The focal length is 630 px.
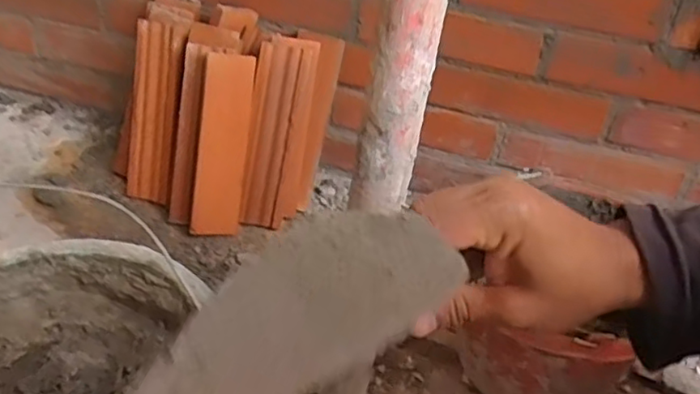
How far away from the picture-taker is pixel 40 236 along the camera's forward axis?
0.777m

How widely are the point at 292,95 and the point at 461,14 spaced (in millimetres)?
227

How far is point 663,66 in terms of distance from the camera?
71.5 centimetres

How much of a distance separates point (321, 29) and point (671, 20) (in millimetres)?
411

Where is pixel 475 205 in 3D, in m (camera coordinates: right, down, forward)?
(0.062, 0.004, 0.312)

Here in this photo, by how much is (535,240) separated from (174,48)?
59.9cm

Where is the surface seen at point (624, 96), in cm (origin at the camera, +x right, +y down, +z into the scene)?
(32.6, -12.0, 74.9)

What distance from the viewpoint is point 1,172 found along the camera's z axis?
0.867 meters

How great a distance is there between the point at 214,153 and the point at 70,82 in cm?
39.3

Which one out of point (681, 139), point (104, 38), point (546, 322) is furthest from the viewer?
point (104, 38)

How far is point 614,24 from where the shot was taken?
70.4cm

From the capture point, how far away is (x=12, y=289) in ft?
1.624

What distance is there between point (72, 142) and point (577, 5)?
72.1cm

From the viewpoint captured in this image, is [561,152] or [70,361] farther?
[561,152]

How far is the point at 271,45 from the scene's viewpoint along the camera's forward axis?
0.760 meters

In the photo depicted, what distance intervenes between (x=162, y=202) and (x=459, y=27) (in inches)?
17.26

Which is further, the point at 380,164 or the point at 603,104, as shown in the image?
the point at 603,104

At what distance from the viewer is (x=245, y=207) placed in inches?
31.84

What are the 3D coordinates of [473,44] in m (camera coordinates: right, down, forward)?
(0.151, -0.186, 0.769)

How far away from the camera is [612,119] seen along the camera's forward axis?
77.1 centimetres

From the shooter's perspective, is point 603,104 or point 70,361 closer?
point 70,361

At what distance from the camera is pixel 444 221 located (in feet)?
1.030

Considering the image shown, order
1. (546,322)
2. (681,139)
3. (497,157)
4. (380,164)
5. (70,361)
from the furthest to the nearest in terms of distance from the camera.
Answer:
(497,157) > (681,139) > (70,361) > (380,164) > (546,322)
